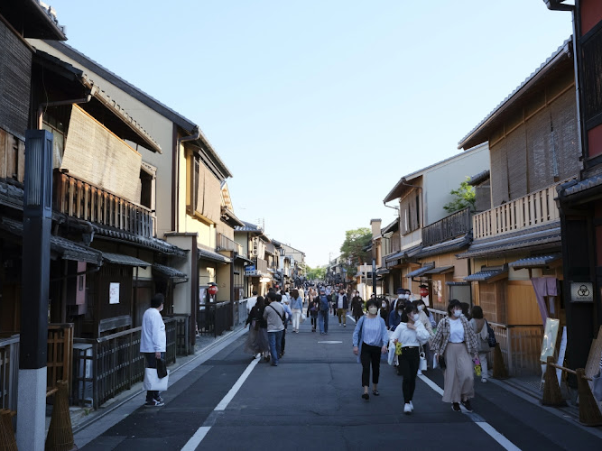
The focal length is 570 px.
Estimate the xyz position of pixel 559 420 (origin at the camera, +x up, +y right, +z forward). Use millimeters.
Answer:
(-2811, 3712, 8106)

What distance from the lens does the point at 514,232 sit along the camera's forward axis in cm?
1494

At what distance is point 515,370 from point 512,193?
6.31 m

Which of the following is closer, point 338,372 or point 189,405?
point 189,405

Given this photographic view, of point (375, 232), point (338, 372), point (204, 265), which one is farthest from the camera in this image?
point (375, 232)

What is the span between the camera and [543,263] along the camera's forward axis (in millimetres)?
11036

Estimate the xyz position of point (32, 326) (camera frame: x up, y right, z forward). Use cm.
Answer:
(-106, -282, 596)

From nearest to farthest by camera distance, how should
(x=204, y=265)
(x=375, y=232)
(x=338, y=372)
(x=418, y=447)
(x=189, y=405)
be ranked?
1. (x=418, y=447)
2. (x=189, y=405)
3. (x=338, y=372)
4. (x=204, y=265)
5. (x=375, y=232)

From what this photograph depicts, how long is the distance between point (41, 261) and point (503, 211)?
1324 cm

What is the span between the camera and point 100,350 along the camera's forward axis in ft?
30.4

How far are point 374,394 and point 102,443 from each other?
4944 millimetres

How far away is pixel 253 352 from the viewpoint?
49.6ft

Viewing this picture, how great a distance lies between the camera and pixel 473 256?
15872 millimetres

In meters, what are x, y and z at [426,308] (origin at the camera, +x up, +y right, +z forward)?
(-2.22, 3.33, 14.99)

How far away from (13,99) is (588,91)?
9441mm

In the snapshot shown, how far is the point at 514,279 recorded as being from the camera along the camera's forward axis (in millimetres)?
14648

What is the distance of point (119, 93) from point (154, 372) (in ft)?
46.7

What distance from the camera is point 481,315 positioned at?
11739 millimetres

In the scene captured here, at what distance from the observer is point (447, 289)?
22724 millimetres

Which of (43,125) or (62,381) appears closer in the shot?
(62,381)

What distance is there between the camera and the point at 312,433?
7476 mm

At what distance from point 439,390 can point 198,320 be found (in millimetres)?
13062

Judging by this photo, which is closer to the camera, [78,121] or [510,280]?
[78,121]
